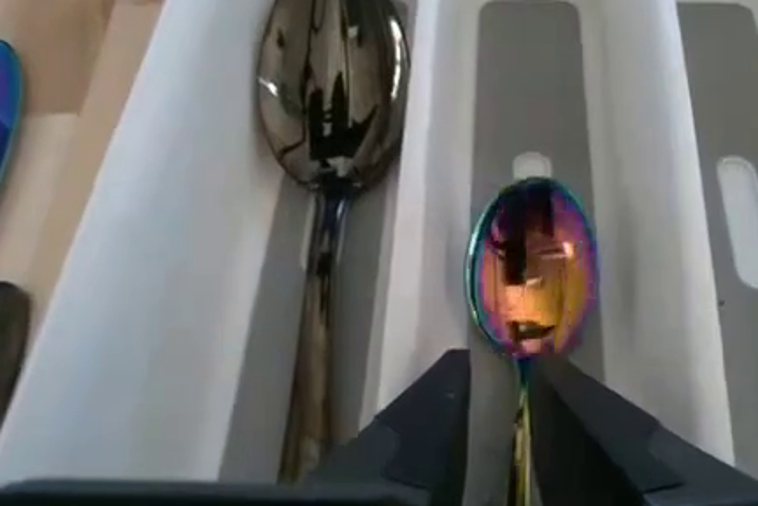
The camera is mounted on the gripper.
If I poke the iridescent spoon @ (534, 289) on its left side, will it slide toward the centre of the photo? no
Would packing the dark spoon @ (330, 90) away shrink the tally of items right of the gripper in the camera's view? no
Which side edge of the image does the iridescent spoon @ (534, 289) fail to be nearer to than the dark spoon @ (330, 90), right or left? left
